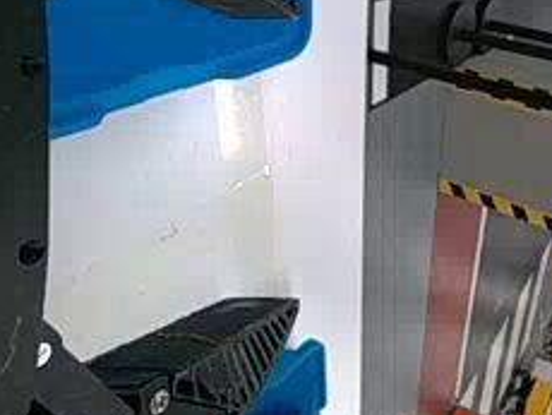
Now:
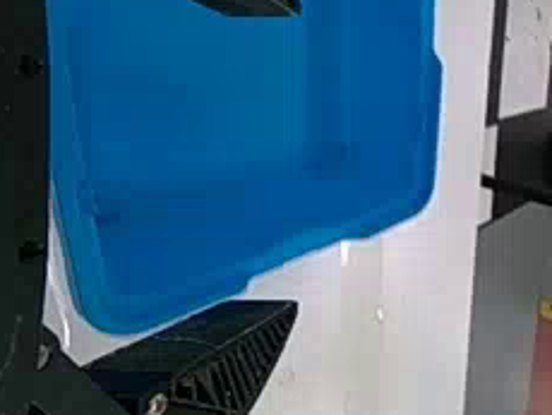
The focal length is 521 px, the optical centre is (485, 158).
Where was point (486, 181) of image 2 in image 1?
[377, 55]
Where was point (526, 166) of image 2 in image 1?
[421, 42]
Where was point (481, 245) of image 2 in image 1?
[375, 123]
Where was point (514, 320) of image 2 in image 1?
[414, 196]
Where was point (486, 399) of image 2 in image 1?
[389, 270]
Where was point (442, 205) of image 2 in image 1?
[326, 60]
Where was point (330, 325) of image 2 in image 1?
[212, 180]
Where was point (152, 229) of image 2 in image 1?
out of view
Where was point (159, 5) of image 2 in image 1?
out of view
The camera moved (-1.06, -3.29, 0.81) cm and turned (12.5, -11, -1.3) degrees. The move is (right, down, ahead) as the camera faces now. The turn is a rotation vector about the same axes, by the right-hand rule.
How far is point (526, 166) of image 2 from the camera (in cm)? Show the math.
In image 1: (421, 42)
Lens distortion: small
With the camera's turn undone = (421, 42) rotated by (-12.5, 11, 1.3) degrees = (523, 158)
Disparity in y = 158 − 166 = -8 px, too small to triangulate
Depth by eye ≈ 238.4 cm
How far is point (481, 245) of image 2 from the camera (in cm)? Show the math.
In image 1: (375, 123)
Lens distortion: small
With the camera's turn undone = (375, 123) rotated by (-12.5, 11, 1.3) degrees = (476, 236)
Disparity in y = 236 − 245 = -9 px, too small to triangulate
Depth by eye ≈ 217.8 cm
